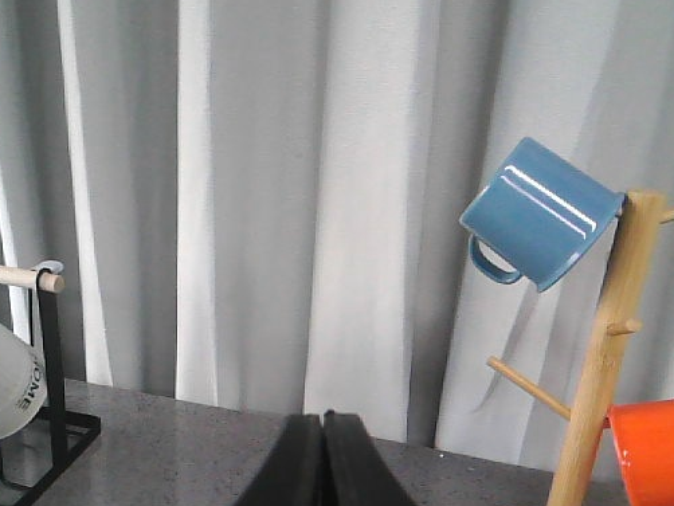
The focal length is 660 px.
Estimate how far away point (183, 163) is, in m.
0.577
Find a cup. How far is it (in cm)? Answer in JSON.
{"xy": [540, 214], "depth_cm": 37.2}
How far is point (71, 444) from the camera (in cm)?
59.2
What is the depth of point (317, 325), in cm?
62.8
